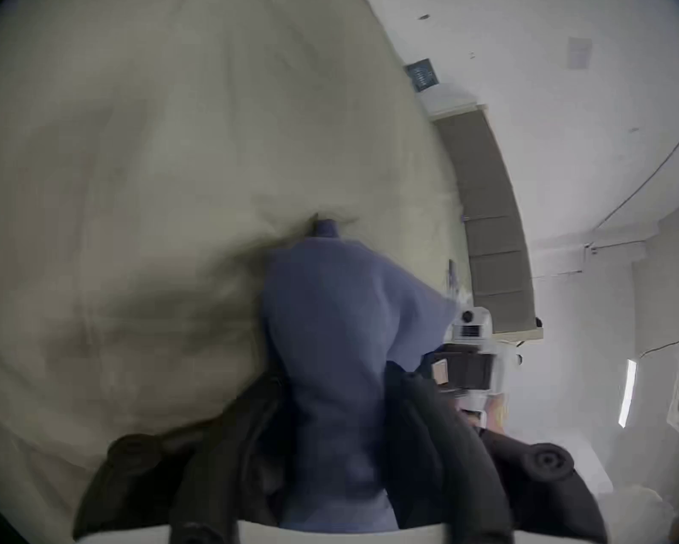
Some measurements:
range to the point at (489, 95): 90.9 centimeters
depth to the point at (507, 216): 84.9 centimeters
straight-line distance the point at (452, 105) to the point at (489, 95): 23.2 centimeters
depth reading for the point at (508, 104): 93.6 centimeters
